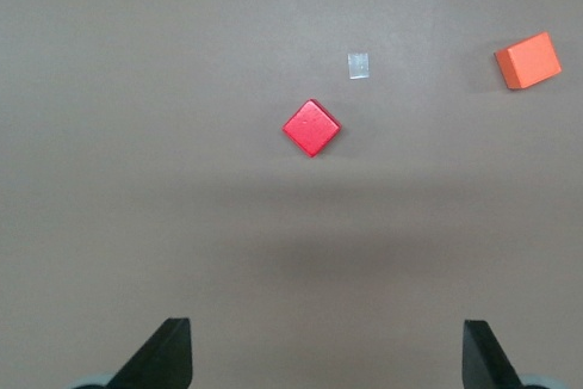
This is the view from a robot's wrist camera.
> Would a sideways shift to the camera's left take the gripper toward or away from the orange cube located at <529, 61>?
away from
> If I flick the orange cube located at <529, 61> sideways toward whichever left-or-right border of the image is closest, does it go left or right?
right
